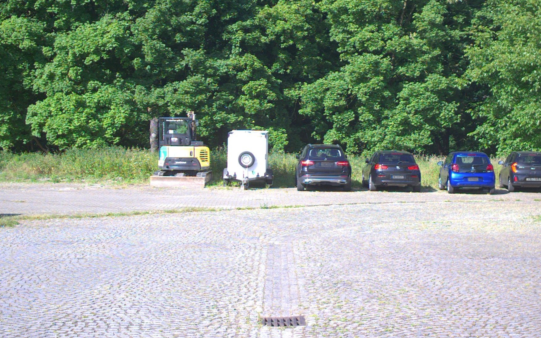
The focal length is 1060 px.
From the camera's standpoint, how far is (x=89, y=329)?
9.15m

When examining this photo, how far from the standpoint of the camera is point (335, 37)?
51.8m

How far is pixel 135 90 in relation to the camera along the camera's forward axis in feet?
161

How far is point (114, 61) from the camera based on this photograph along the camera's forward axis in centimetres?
5341

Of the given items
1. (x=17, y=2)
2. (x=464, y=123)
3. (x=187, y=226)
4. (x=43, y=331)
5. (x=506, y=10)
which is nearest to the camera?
(x=43, y=331)

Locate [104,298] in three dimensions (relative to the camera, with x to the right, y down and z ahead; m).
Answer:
(-1.73, 1.33, 11.00)

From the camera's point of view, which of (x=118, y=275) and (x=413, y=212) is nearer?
(x=118, y=275)

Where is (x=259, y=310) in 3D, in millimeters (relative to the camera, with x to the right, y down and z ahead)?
(-116, 1444, 10894)

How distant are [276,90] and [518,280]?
122 feet

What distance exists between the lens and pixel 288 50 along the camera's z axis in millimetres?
50814

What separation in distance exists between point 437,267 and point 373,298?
2.73m

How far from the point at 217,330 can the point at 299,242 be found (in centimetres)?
884

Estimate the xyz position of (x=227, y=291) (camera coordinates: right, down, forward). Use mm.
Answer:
(-485, 1397, 12076)

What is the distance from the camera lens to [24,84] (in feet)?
171

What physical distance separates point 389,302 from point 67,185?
28.2 m

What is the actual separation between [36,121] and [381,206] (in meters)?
24.2

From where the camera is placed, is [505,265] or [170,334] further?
[505,265]

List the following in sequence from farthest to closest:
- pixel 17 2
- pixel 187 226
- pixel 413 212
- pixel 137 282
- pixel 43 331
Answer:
pixel 17 2
pixel 413 212
pixel 187 226
pixel 137 282
pixel 43 331

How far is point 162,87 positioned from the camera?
4971cm

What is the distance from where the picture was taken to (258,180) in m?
37.1

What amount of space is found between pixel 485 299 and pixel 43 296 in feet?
15.3

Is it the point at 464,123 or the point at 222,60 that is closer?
the point at 222,60

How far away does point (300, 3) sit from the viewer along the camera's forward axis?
50.3 metres
